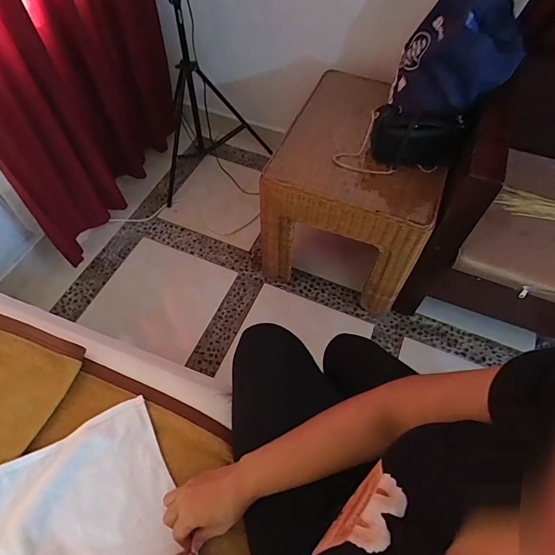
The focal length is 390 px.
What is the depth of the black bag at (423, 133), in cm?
94.7
